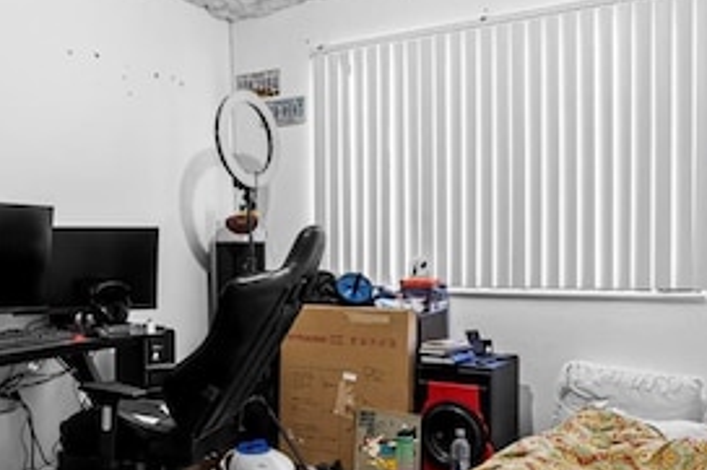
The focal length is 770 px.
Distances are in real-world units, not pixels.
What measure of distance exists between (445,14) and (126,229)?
201cm

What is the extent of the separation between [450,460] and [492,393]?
0.36 meters

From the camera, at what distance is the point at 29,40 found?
132 inches

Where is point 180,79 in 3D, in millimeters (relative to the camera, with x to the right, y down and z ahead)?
(-977, -868, 4281)

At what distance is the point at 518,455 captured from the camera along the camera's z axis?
283 centimetres

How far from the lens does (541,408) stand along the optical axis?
3.89 meters

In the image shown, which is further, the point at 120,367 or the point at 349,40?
the point at 349,40

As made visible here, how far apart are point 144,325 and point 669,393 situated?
2.32 m

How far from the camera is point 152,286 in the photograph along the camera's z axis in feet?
11.4

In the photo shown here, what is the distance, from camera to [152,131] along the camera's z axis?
4.04 metres

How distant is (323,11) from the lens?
446 cm

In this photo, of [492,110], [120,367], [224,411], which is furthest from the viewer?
[492,110]

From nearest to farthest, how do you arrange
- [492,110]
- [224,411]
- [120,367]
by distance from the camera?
[224,411] < [120,367] < [492,110]

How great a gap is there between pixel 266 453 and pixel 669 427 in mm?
1633

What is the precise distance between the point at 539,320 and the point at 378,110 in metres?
1.41

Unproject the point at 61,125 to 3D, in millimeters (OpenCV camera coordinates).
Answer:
(-1358, -503, 3484)

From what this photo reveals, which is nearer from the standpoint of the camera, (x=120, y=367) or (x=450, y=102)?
(x=120, y=367)

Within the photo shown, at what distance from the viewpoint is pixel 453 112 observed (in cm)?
410

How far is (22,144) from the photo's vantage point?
10.8 feet

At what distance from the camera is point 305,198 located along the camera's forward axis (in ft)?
14.7

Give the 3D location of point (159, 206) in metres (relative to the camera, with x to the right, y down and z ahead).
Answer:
(-1.05, -0.15, 4.09)

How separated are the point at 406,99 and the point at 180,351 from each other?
1854 millimetres
